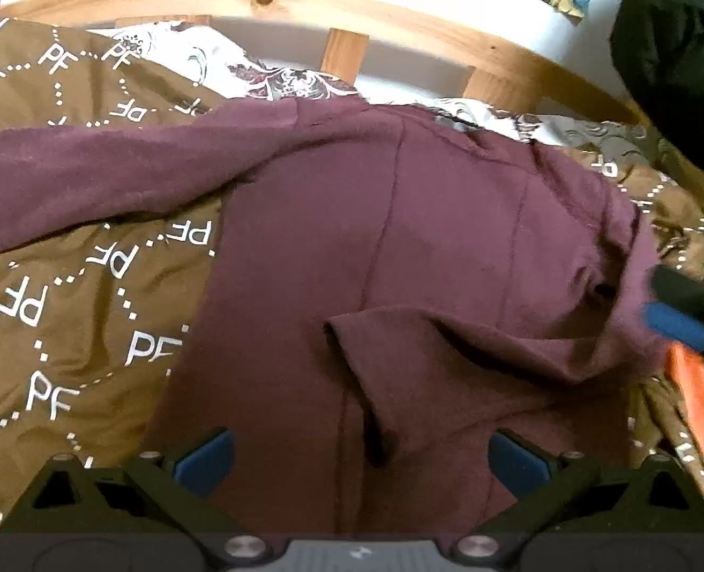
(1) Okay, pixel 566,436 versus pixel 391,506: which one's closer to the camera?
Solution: pixel 391,506
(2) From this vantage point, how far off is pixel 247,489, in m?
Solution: approx. 0.173 m
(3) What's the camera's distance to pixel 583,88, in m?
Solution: approx. 0.472 m
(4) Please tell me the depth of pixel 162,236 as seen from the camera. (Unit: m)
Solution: approx. 0.252 m
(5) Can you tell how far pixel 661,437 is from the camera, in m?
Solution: approx. 0.228 m
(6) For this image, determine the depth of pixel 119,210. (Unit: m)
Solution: approx. 0.232 m
